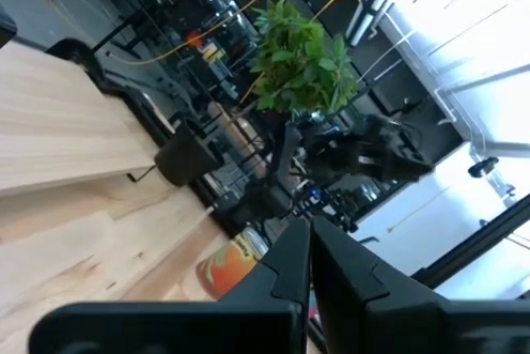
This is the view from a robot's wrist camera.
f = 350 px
In the pointing direction, the distance still to close between the jaws and the can at (224, 268) is 33.7 cm.
To center on the can at (224, 268), the arm must translate left.
Looking through the wrist camera, the vertical separation between the gripper's forward line and the can at (224, 268) is 25.4 cm down.
